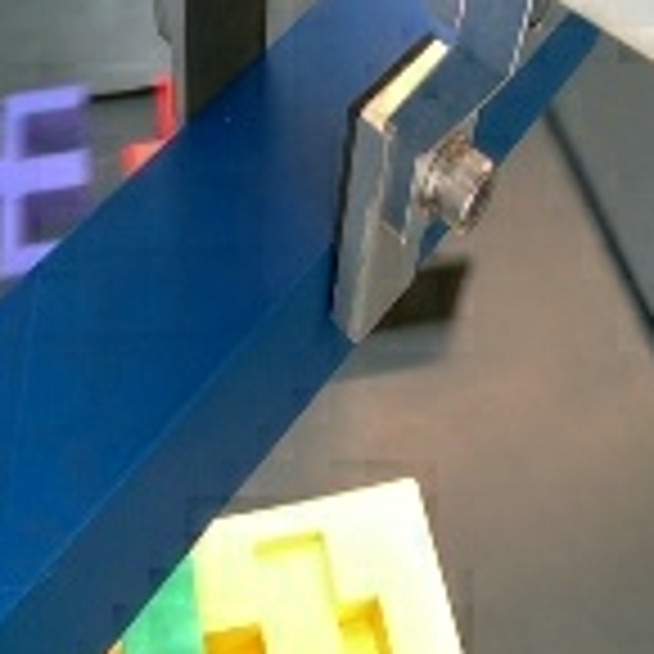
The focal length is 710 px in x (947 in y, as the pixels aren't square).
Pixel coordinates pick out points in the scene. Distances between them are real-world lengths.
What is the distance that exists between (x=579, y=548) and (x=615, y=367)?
0.12 metres

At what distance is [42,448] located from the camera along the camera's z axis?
116mm

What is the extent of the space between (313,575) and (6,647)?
284 mm

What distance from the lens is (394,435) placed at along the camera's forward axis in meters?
0.49

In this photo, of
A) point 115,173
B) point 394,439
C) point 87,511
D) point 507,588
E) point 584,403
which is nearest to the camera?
point 87,511

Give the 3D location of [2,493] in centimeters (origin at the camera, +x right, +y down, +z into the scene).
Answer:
(-5.4, 2.1, 11.1)

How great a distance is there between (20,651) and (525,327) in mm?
482

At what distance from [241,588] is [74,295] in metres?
0.26

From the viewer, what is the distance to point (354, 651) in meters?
0.38

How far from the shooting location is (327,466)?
1.546ft

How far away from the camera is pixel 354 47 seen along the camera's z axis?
17.6 cm

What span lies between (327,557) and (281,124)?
25.7cm

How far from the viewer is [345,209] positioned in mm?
135

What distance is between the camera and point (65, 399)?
0.400 ft

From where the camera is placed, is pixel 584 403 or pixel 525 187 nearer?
pixel 584 403

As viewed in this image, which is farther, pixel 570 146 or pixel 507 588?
pixel 570 146

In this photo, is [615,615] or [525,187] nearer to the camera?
[615,615]

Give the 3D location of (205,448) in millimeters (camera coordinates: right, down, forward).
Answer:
(-24, 18, 134)

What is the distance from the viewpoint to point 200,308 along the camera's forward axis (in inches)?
5.36

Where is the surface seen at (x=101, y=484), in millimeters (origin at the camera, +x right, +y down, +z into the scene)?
(-38, 20, 115)

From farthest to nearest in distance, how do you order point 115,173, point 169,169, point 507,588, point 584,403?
1. point 115,173
2. point 584,403
3. point 507,588
4. point 169,169

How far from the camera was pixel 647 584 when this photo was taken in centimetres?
45.9

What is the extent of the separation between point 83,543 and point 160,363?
1.15 inches
